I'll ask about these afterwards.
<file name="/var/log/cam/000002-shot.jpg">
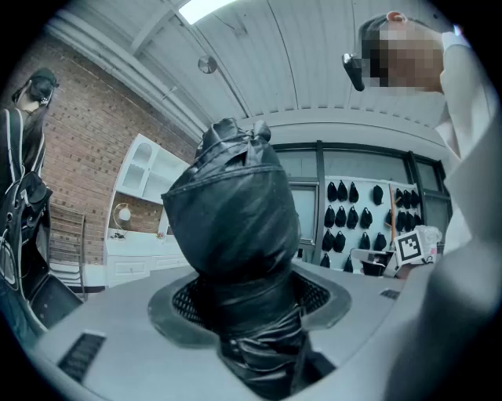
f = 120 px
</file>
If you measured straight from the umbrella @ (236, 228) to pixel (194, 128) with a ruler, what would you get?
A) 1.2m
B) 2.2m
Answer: B) 2.2m
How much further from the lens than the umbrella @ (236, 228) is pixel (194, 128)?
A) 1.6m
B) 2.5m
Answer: A) 1.6m
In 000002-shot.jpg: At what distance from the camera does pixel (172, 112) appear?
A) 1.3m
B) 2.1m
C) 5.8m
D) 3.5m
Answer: A) 1.3m
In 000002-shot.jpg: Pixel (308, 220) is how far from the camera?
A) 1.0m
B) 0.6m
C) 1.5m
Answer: C) 1.5m
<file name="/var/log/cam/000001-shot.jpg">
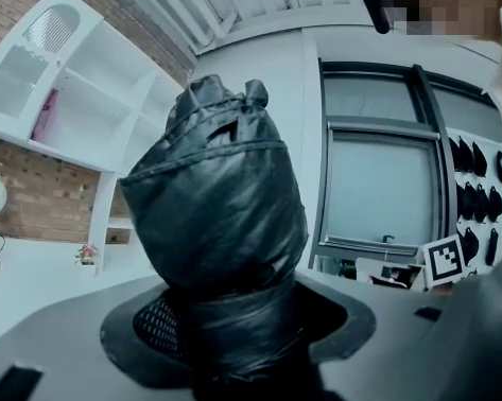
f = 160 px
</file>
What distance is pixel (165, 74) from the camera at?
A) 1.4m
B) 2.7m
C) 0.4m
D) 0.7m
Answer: D) 0.7m
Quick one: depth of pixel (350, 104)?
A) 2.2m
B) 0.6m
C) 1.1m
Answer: C) 1.1m
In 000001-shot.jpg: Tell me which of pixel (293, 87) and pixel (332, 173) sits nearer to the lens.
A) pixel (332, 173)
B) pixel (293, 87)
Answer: B) pixel (293, 87)
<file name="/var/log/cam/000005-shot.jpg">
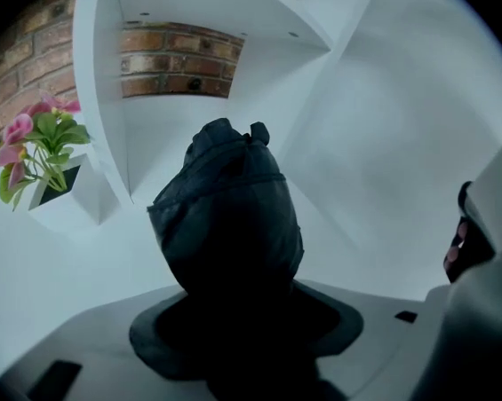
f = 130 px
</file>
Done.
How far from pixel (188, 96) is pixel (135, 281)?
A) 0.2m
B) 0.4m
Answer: B) 0.4m
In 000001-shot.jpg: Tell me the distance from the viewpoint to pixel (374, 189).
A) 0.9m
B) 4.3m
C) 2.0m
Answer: A) 0.9m
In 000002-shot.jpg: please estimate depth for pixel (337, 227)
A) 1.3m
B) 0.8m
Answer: A) 1.3m
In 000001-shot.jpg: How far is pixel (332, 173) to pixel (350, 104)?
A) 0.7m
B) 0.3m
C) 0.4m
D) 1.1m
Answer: A) 0.7m
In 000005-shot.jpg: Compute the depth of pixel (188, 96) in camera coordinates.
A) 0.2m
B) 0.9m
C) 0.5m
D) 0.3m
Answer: D) 0.3m
